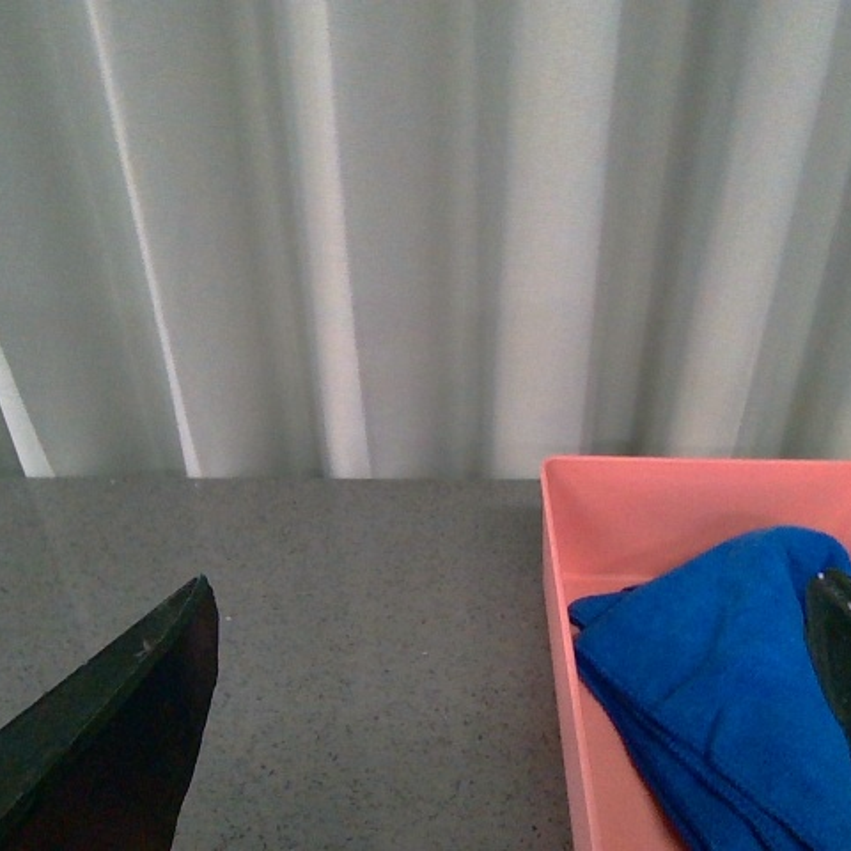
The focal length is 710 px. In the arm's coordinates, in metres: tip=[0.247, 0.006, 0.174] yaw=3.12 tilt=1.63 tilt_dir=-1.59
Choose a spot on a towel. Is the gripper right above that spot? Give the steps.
Towel: at (692, 656)
Spot straight below the gripper: below the image
Gap right in the image ≈ 0.133 m
Gap up in the image ≈ 0.226 m
Image right, in the arm's axes = (cos(yaw), sin(yaw)) = (cos(3.12), sin(3.12)) = (-1.000, 0.022)
Image up, in the arm's axes = (-sin(yaw), cos(yaw)) = (-0.022, -1.000)
Move = gap right × image right + gap up × image up = 0.133 × (-1.000, 0.022) + 0.226 × (-0.022, -1.000) = (-0.138, -0.223) m
Target = tip + move = (0.247, 0.006) + (-0.138, -0.223) = (0.109, -0.217) m
Length of the move = √((-0.138)² + (-0.223)²) = 0.262 m
Lined up (within 0.02 m)? 0.262 ≥ 0.02, so no
